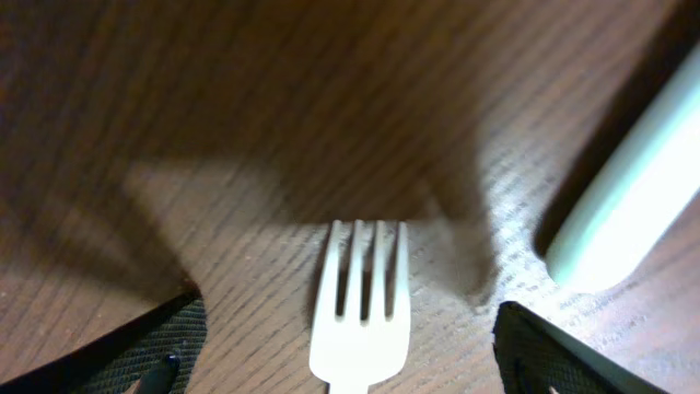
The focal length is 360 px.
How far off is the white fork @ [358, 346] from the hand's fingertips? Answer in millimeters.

Approximately 6mm.

